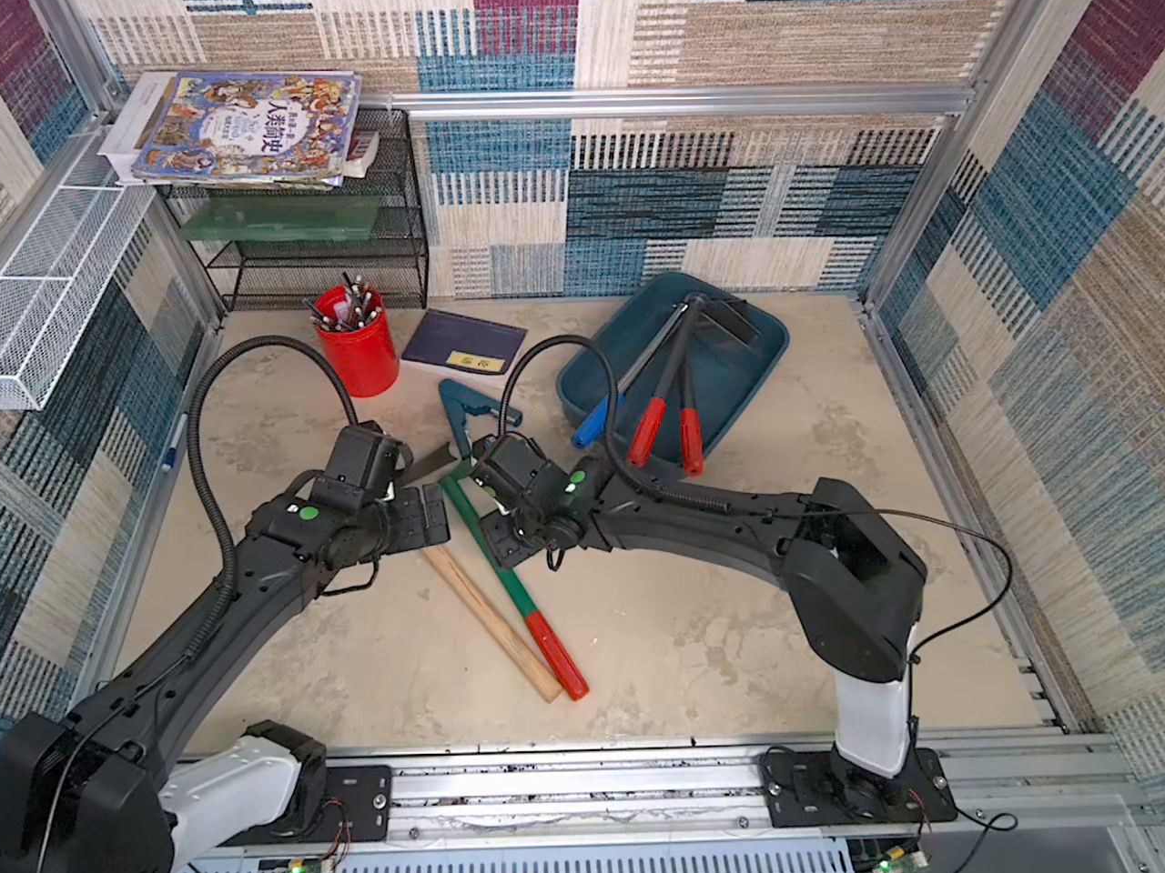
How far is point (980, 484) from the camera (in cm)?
100.8
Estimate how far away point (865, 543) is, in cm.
51.2
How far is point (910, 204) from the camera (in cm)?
110.4
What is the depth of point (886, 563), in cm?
51.1
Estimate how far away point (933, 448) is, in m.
1.09
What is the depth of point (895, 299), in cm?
122.0
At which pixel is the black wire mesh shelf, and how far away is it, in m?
(398, 236), 0.977 m
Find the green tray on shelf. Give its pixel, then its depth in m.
(363, 213), 1.037 m
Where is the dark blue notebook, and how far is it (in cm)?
(450, 347), 115.8 cm
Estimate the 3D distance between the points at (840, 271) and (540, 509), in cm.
84.5
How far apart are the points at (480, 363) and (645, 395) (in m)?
0.28
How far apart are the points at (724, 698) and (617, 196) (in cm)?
73.8
